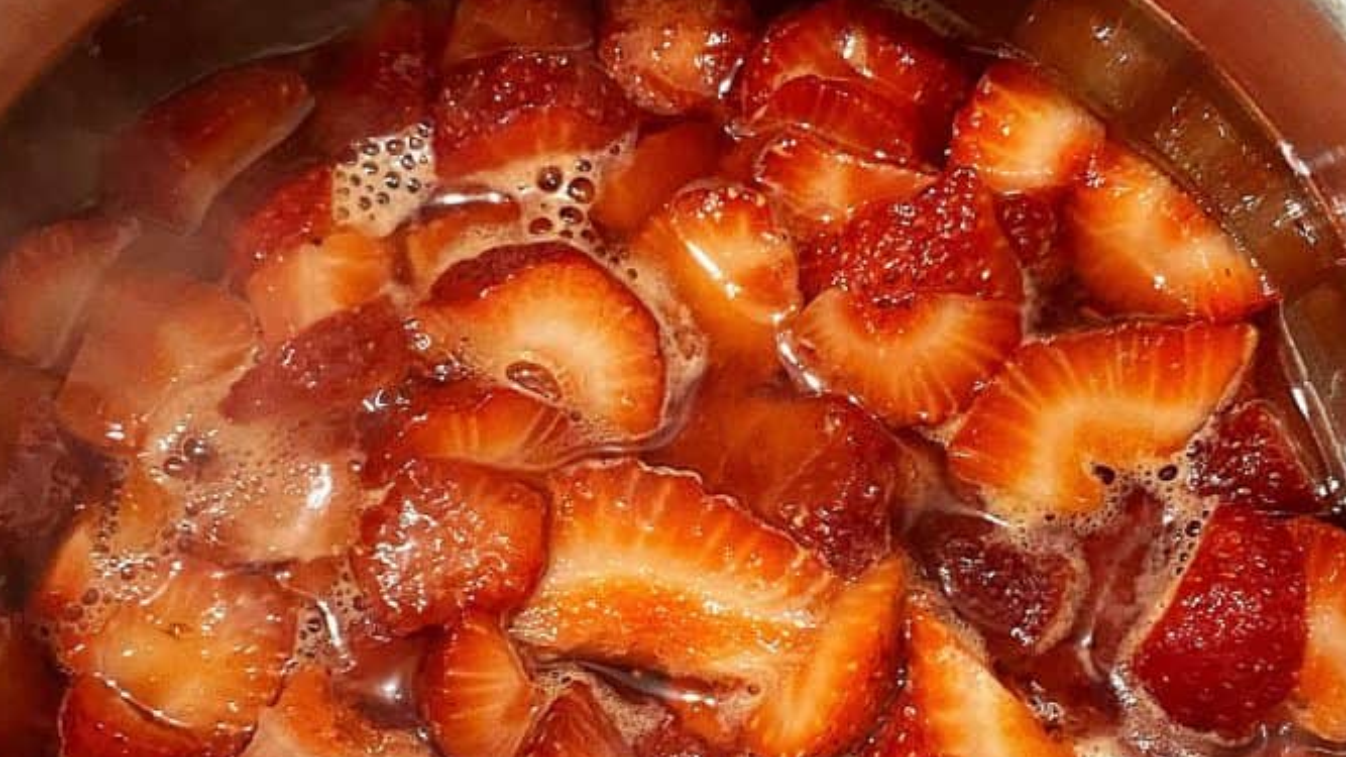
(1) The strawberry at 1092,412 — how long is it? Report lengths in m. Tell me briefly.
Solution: My estimate is 0.037 m.
